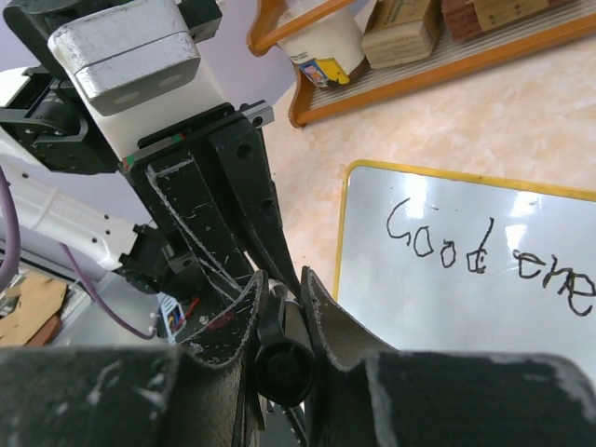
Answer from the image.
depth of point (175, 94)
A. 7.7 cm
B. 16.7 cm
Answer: B
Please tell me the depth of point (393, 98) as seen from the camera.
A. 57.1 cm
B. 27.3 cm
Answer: A
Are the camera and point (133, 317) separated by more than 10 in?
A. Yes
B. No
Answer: A
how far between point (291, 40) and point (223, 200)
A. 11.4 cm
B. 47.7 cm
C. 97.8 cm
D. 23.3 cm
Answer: B
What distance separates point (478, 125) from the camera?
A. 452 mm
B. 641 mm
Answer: A
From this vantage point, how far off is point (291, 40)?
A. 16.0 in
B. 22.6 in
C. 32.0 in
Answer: B
